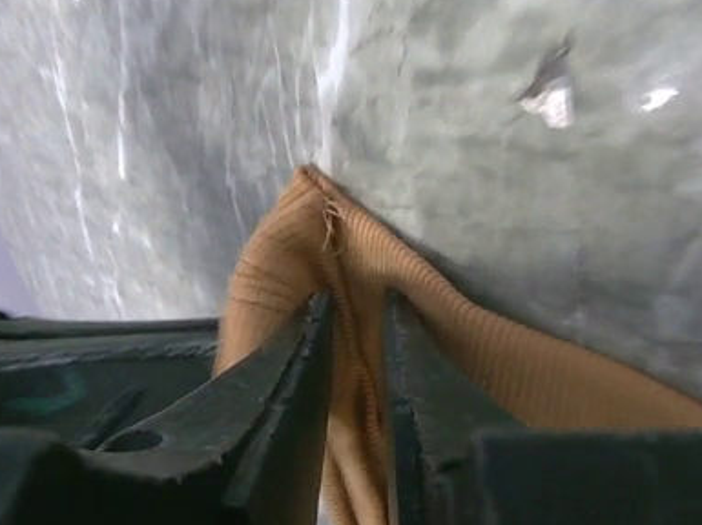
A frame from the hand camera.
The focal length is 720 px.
how far do I still have to push forward to be even with the ribbed tan cloth at (320, 241)
(Unit: m)
0.014 m.
how much do we shift the wrist sideways to center the fingers on the ribbed tan cloth at (320, 241)
(Unit: m)
0.008 m left.
